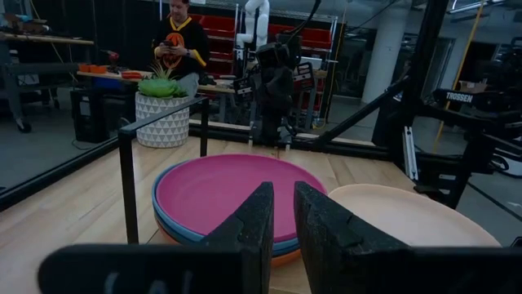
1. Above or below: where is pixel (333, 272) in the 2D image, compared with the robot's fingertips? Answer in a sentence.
In the 2D image, pixel (333, 272) is below the robot's fingertips.
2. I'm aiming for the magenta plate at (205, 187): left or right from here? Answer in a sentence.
The magenta plate at (205, 187) is positioned to the gripper's left.
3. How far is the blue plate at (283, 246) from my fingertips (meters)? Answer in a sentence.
The Euclidean distance from the gripper fingertips to the blue plate at (283, 246) is 0.157 m.
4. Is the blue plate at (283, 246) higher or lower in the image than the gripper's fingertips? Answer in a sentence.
The blue plate at (283, 246) is lower in the image.
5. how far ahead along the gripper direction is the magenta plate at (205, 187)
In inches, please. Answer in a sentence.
Looking down the gripper's axis, the fingertips are behind the magenta plate at (205, 187) by 8.5 in.
